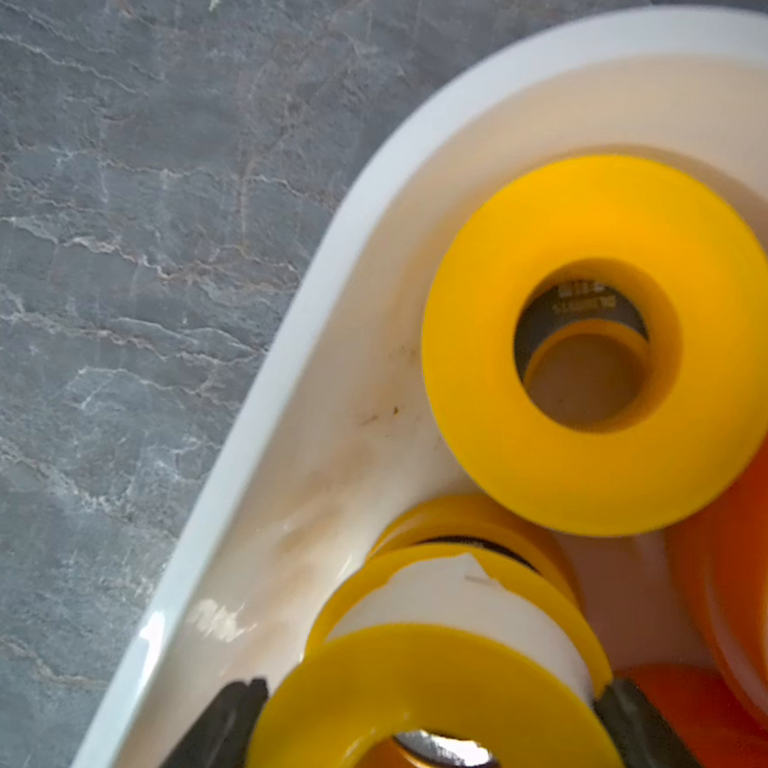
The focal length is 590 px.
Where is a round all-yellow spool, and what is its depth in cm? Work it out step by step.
Location: (600, 264)
Edge pixels: (471, 478), (736, 213)
Size in pixels = sqrt((736 - 471)^2 + (478 - 213)^2) = 375 px
Physical size ≈ 5.7 cm
Depth = focal length * physical size / size in pixels = 590 * 5.7 / 375 = 9.0 cm
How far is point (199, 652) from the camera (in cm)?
9.7
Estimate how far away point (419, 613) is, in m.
0.083
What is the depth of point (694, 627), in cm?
13.5
